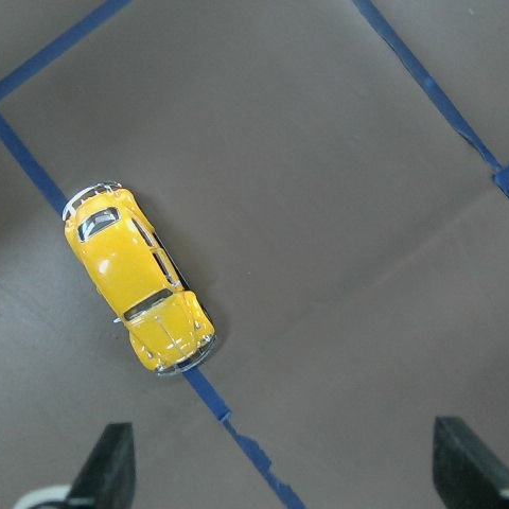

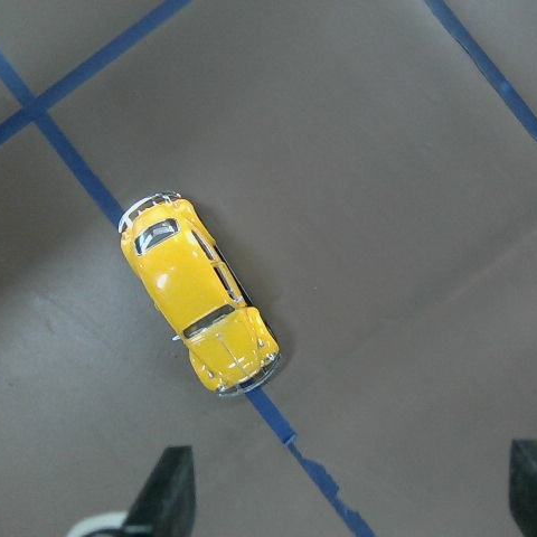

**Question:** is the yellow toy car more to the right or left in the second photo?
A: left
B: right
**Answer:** A

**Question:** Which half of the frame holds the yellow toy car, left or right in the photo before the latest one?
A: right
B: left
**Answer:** B

